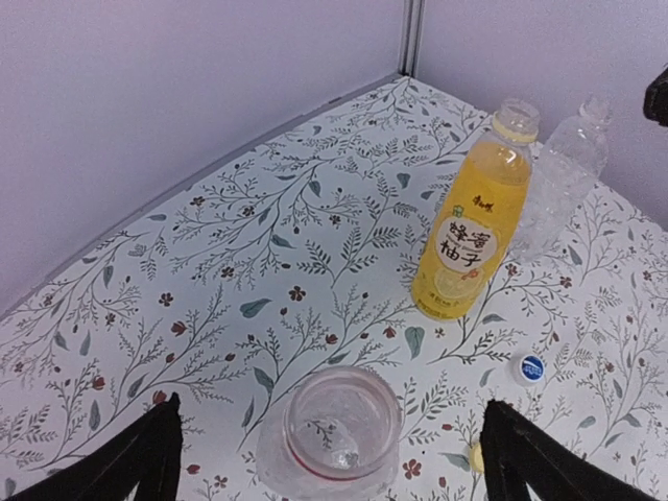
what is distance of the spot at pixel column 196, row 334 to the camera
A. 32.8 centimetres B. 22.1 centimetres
A. 32.8 centimetres

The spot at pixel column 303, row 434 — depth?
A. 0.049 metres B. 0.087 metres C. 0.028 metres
B. 0.087 metres

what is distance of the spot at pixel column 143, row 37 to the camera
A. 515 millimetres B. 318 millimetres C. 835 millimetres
B. 318 millimetres

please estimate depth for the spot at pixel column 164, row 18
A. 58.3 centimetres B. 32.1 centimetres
B. 32.1 centimetres

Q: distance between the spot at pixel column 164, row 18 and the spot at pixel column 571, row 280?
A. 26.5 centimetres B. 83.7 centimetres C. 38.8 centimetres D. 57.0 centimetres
D. 57.0 centimetres

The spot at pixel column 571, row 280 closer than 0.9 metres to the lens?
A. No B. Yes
B. Yes

